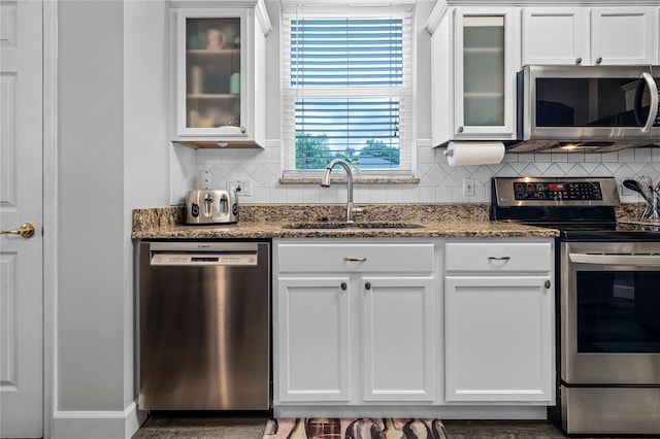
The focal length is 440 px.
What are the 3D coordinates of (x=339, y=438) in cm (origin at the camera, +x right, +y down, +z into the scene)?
(4, 96, 192)

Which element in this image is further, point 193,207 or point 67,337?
point 193,207

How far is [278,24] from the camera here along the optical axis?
2.74 metres

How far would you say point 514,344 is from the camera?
2.00m

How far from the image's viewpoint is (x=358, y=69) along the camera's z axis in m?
2.85

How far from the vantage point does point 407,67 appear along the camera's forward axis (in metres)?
2.84

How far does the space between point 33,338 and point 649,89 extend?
10.2ft

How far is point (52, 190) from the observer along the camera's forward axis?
1.88 meters

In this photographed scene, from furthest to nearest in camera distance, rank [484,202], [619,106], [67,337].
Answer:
[484,202], [619,106], [67,337]

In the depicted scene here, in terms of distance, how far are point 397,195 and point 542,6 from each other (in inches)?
50.2

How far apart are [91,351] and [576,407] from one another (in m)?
2.16

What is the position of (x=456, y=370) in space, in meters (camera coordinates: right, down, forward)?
(0.58, 0.70, 2.01)

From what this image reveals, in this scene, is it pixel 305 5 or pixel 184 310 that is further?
pixel 305 5

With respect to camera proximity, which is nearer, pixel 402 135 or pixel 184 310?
pixel 184 310

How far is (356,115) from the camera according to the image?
2861mm

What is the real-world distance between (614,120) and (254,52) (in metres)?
1.93

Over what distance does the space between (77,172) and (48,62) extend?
49 cm

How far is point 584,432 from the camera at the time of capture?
1.94 meters

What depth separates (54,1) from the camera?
1.87 metres

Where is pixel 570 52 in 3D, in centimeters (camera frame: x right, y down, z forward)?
(128, -89, 231)

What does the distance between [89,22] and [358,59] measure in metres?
1.57

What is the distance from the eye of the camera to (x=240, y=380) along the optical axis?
1995 mm

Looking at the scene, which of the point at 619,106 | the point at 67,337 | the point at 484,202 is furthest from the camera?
the point at 484,202
